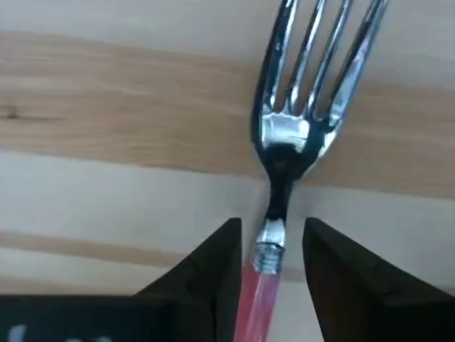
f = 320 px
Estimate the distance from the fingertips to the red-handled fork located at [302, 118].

0.041 meters

